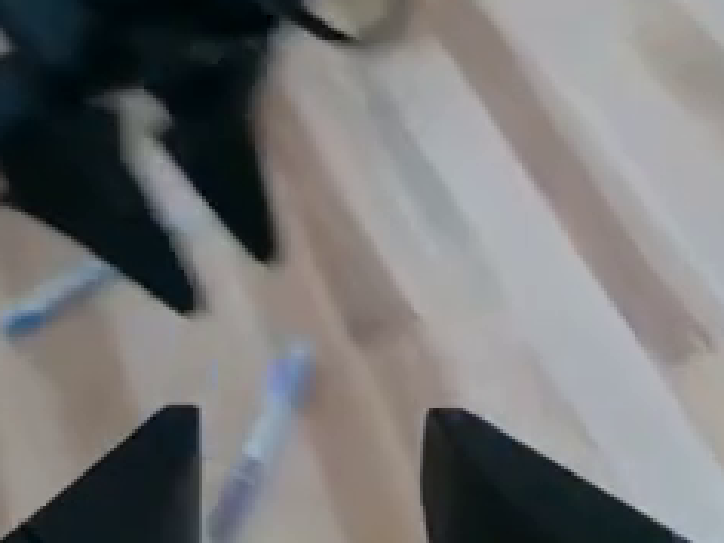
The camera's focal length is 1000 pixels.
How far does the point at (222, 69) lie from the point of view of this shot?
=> 0.357 meters
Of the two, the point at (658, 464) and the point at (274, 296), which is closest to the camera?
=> The point at (658, 464)
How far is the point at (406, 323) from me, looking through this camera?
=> 0.561 meters
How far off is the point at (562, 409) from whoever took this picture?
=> 0.516 meters
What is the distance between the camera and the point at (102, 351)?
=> 0.599 meters
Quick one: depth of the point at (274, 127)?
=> 0.658 meters
